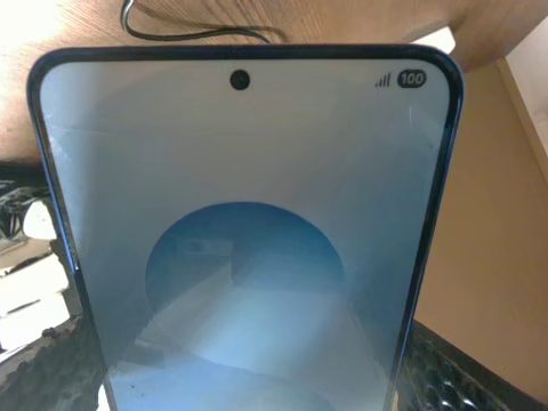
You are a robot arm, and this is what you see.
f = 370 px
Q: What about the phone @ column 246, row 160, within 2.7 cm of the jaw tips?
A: no
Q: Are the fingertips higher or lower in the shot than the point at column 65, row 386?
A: higher
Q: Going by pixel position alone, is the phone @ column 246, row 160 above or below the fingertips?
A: above
